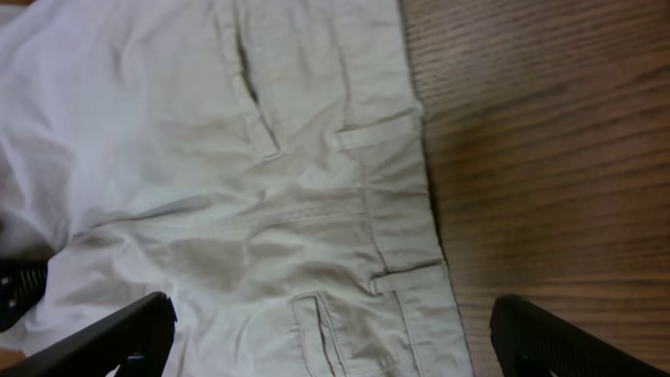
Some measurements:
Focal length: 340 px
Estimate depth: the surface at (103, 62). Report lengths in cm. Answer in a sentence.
That's 28.9 cm.
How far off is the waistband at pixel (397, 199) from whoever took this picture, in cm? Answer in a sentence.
I'd say 23.5 cm.
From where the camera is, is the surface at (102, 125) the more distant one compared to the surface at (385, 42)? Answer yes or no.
yes
